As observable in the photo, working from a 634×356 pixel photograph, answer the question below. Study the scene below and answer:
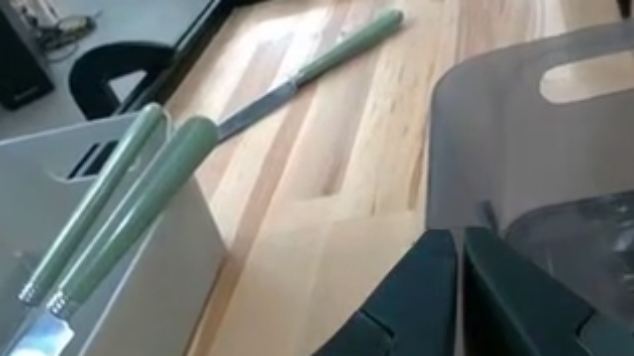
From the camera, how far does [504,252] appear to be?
0.090 meters

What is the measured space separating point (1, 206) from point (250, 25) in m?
0.304

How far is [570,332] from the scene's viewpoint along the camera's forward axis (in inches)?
2.62

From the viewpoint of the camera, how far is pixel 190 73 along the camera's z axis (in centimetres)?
58.1

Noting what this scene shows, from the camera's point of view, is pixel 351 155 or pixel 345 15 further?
pixel 345 15

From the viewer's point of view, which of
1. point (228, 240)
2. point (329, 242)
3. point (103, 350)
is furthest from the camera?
point (228, 240)

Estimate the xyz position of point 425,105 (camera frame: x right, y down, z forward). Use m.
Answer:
(0.069, -0.045, 0.402)

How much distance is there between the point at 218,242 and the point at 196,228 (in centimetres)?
2.5

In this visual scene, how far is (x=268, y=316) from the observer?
12.29 inches

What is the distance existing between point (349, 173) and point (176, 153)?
0.350 feet

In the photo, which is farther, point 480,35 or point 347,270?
point 480,35

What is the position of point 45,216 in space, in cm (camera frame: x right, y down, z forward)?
(-15.2, 2.1, 39.3)

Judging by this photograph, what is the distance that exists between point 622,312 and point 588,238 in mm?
42

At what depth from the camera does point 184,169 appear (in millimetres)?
310

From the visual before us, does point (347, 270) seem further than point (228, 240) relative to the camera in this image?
No

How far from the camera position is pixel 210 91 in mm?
536

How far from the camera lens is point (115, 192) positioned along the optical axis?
316 mm

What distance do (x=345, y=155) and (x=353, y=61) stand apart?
123mm

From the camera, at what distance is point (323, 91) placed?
46.6cm

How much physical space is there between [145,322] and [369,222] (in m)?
0.116

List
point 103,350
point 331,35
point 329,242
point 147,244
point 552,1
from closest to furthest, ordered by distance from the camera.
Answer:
point 103,350 < point 147,244 < point 329,242 < point 552,1 < point 331,35

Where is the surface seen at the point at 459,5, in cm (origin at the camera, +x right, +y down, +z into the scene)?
(11.2, -13.6, 49.6)

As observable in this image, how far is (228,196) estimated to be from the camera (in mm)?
405
